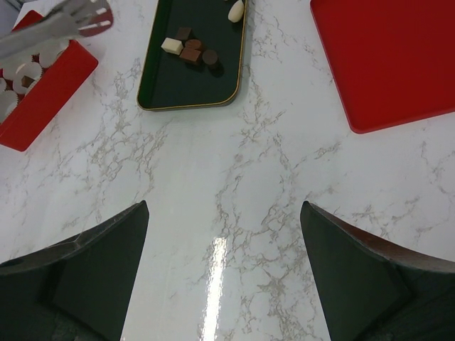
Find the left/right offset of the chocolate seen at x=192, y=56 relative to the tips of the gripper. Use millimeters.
left by 53 millimeters
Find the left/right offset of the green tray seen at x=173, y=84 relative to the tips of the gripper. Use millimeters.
left by 89 millimeters
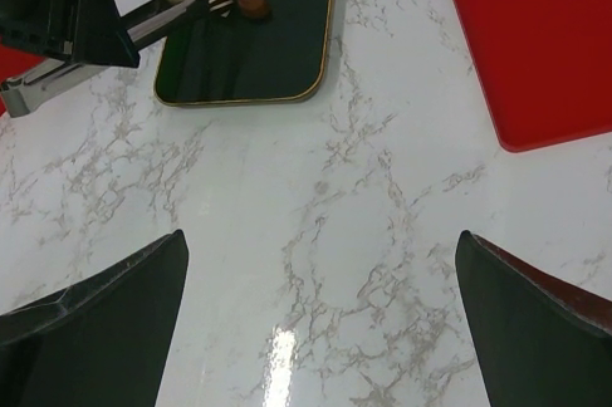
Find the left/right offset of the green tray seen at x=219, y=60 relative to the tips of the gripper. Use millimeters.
left by 107 millimeters
